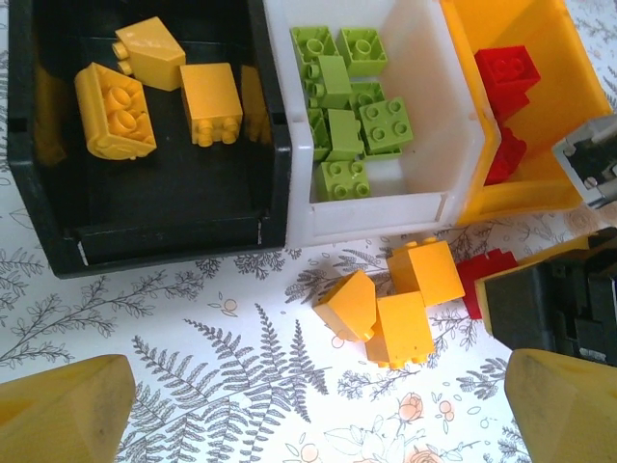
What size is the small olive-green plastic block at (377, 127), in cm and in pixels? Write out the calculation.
Real span ≈ 3.4 cm
Edge pixels: (361, 131), (408, 120)
Apparent span = √((408 - 361)² + (131 - 120)²) = 48 px
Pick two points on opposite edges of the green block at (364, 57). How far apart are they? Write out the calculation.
Real span ≈ 3.8 cm
Edge pixels: (353, 28), (371, 75)
Apparent span = √((371 - 353)² + (75 - 28)²) = 50 px
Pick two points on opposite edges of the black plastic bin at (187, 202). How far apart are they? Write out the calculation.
Real span ≈ 11.9 cm
Edge pixels: (8, 138), (289, 138)
Apparent span = 289 - 8 = 281 px
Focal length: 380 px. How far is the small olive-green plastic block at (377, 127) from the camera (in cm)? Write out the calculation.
Depth = focal length × real span / apparent span = 380 × 3.4 / 48 = 26.9 cm
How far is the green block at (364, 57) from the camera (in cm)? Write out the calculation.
Depth = focal length × real span / apparent span = 380 × 3.8 / 50 = 28.9 cm
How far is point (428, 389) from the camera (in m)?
0.253
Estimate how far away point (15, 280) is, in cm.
20.6
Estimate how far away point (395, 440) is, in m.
0.238
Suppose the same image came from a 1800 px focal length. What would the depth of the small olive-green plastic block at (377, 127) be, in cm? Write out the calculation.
Depth = focal length × real span / apparent span = 1800 × 3.4 / 48 = 127.5 cm
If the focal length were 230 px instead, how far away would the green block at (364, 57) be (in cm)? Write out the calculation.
Depth = focal length × real span / apparent span = 230 × 3.8 / 50 = 17.5 cm
